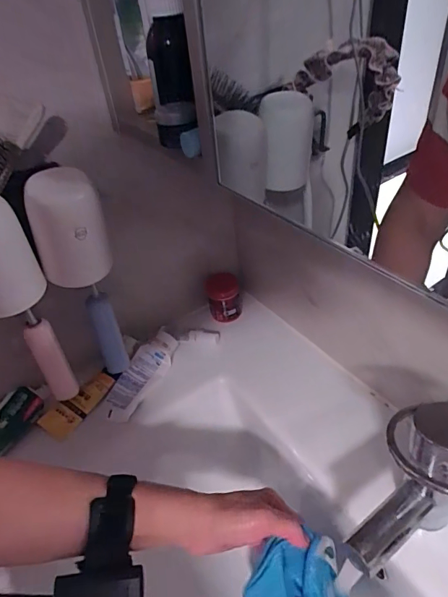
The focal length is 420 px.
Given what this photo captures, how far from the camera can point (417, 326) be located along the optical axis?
0.414 meters

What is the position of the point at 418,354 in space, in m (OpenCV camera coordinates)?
(0.204, 0.059, 0.438)

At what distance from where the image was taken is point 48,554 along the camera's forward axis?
13.21 inches

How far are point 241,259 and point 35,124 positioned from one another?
1.108ft

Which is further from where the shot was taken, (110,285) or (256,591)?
(110,285)

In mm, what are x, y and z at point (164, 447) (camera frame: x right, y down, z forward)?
(-81, 203, 569)

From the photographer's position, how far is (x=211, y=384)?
58.5cm

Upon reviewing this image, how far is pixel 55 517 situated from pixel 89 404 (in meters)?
0.234

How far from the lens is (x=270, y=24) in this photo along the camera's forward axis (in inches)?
18.55

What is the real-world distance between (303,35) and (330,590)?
0.630m

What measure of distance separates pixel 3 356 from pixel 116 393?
0.151 metres

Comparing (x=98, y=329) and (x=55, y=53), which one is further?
(x=98, y=329)

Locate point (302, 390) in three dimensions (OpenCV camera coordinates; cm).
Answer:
(10.7, 12.6, 56.9)

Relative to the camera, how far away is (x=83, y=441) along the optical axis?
54.3 centimetres

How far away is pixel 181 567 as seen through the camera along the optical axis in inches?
20.51

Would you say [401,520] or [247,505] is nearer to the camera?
[401,520]

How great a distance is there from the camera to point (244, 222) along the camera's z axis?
573 millimetres

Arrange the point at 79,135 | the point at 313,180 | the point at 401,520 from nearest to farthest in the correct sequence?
the point at 401,520
the point at 79,135
the point at 313,180

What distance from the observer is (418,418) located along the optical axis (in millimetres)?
314

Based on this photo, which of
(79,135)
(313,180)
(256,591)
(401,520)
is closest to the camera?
(401,520)

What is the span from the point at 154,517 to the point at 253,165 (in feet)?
1.127

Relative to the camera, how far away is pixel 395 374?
0.482m

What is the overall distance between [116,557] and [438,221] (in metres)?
0.489
